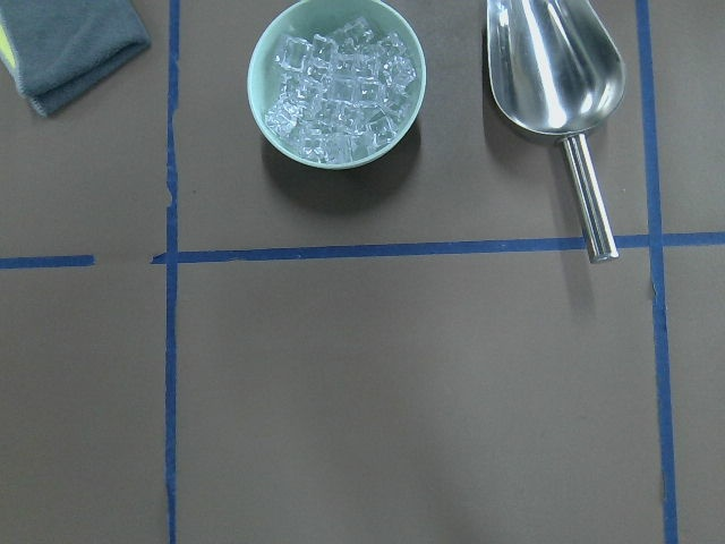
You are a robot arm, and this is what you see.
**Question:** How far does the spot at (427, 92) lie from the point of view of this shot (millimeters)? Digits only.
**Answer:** 441

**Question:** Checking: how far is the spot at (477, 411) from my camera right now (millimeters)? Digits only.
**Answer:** 421

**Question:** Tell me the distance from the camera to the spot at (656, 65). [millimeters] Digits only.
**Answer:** 424

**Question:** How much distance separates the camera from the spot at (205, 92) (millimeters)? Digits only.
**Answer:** 461

